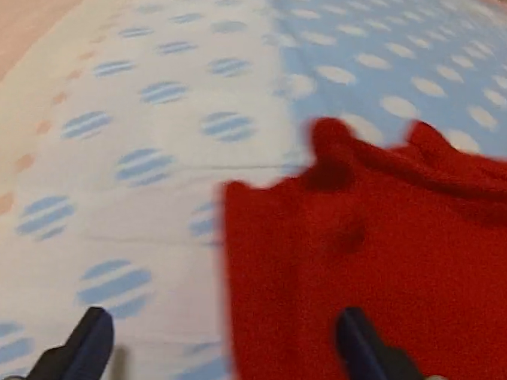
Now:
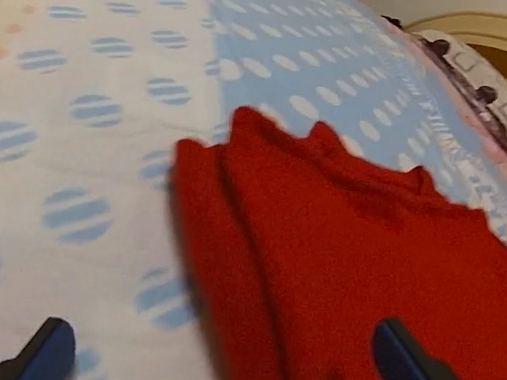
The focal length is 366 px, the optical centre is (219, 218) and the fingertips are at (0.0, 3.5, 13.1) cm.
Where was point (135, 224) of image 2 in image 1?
[180, 292]
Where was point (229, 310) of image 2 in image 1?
[280, 372]
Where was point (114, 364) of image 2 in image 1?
out of view
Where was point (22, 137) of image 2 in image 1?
[64, 210]
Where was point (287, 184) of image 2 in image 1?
[372, 208]
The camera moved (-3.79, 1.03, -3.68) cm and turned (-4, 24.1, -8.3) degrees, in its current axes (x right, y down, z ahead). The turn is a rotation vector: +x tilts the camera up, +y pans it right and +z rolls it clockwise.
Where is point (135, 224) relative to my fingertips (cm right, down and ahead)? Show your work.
Match in image 1: (180, 292)
Lens distortion: small
Without the rotation = (180, 292) rotated by (4, -24.1, 8.3) degrees = (-2, 255)
Parallax in x = -2 - 135 = -137 px
Pixels from centre = -2 - 219 = -221 px
Depth = (focal length * move right - pixels from centre * move ahead) / parallax = (366 * (-3.79) - (-221) * (-3.68)) / (-137) = (-1387.14 - 813.28) / (-137) = -2200.42 / (-137) = 16.1 cm
Right of the camera = (x - centre x) * depth / focal length = (135 - 219) * 16.1 / 366 = -3.7 cm
Down from the camera = (y - centre y) * depth / focal length = (224 - 218) * 16.1 / 366 = 0.3 cm
Offset = (right, down, depth) - fingertips = (-3.7, 0.3, 16.1) - (0.0, 3.5, 13.1) = (-3.7, -3.2, 3.0) cm
Between the fingers? no
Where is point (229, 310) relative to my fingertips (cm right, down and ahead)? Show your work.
Match in image 1: (280, 372)
Lens distortion: large, but it mostly cancels out here
Without the rotation = (280, 372) rotated by (4, -24.1, 8.3) degrees = (103, 343)
Parallax in x = 103 - 229 = -126 px
Pixels from centre = 103 - 219 = -116 px
Depth = (focal length * move right - pixels from centre * move ahead) / parallax = (366 * (-3.79) - (-116) * (-3.68)) / (-126) = (-1387.14 - 426.88) / (-126) = -1814.02 / (-126) = 14.4 cm
Right of the camera = (x - centre x) * depth / focal length = (229 - 219) * 14.4 / 366 = 0.4 cm
Down from the camera = (y - centre y) * depth / focal length = (310 - 218) * 14.4 / 366 = 3.6 cm
Offset = (right, down, depth) - fingertips = (0.4, 3.6, 14.4) - (0.0, 3.5, 13.1) = (0.4, 0.1, 1.3) cm
Between the fingers? maybe
